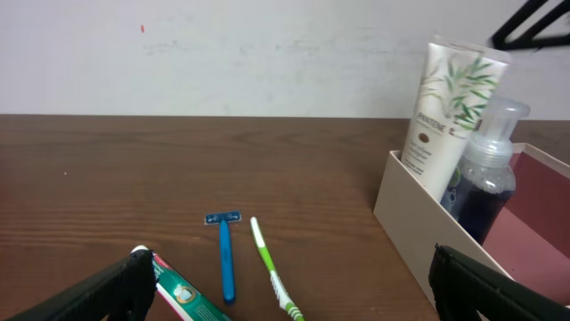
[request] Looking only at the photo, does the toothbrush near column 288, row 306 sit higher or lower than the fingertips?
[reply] Lower.
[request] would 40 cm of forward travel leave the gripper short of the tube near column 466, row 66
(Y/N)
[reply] N.
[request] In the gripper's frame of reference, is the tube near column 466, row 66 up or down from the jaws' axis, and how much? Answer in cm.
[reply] up: 3.8
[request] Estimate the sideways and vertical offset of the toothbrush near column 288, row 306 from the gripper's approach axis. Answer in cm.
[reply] right: 0.1 / down: 14.8
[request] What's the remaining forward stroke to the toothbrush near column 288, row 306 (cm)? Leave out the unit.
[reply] 9.7
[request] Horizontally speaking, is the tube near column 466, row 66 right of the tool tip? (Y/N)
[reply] Y.
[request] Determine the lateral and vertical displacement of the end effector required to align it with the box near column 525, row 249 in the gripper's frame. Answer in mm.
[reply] right: 272 / down: 161
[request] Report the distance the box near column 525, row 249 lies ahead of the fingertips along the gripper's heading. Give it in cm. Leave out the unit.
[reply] 17.9
